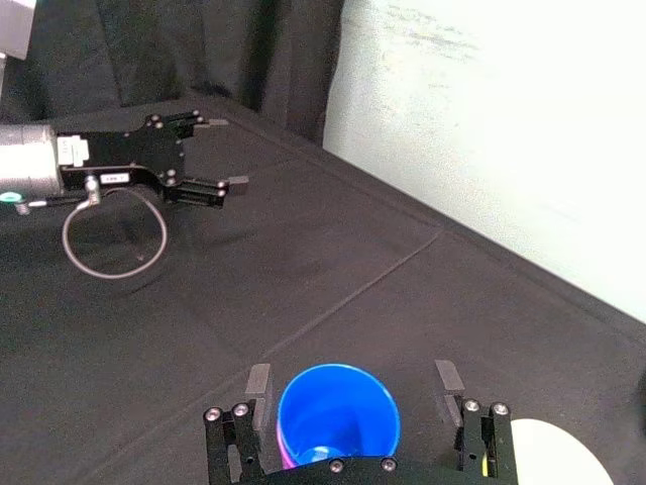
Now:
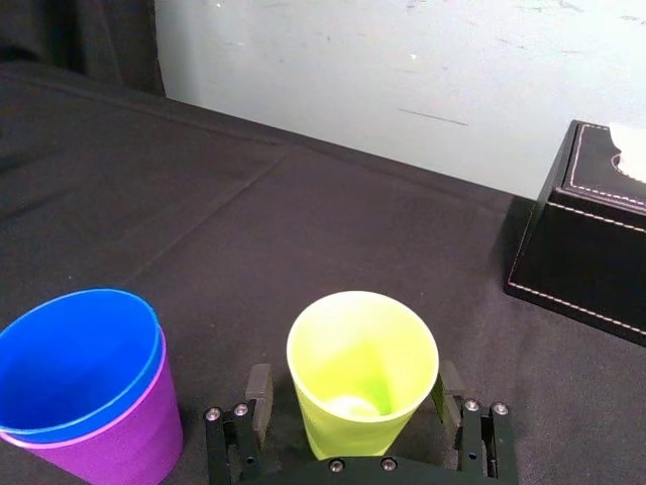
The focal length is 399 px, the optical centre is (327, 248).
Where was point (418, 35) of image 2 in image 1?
[577, 143]
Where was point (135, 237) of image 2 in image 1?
[313, 290]
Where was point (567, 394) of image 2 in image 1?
out of view
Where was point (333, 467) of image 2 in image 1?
on the gripper
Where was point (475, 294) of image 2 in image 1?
[615, 431]
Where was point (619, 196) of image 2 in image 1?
out of view
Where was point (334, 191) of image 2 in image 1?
[482, 286]
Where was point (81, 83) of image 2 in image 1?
[264, 126]
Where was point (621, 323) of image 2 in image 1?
out of view
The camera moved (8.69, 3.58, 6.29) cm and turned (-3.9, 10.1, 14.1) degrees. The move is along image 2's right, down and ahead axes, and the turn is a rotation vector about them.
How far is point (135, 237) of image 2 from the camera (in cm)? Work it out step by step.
Match in image 1: (313, 290)
Lens distortion: small
Without the rotation = (313, 290) rotated by (3.9, -10.1, -14.1) degrees = (250, 274)
Shift in x = 250 - 135 = 115 px
Pixels from centre = 250 - 327 = -77 px
Depth = (focal length × move right - pixels from centre × move ahead) / shift = (399 × 8.69 - (-77) × 6.29) / 115 = (3467.31 - (-484.33)) / 115 = 3951.64 / 115 = 34.4 cm
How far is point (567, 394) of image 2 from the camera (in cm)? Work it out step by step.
Match in image 1: out of view, so can't triangulate
Depth by eye ≈ 24.4 cm
